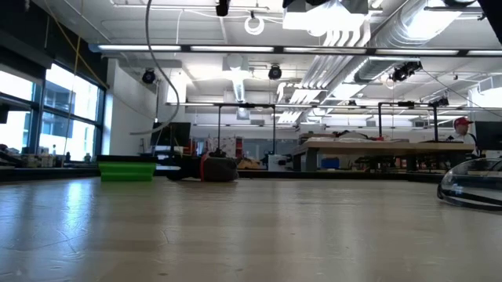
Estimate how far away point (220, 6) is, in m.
0.48
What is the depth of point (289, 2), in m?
0.44
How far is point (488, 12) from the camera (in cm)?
40.7
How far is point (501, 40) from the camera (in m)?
0.40
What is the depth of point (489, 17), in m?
0.41
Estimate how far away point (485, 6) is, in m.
0.41
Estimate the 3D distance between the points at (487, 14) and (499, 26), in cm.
2.7
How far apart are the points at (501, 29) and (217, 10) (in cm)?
47.2
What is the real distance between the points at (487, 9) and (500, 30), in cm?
3.9
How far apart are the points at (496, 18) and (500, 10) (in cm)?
1.2
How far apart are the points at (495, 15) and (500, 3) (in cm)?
1.8
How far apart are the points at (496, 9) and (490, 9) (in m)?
0.009
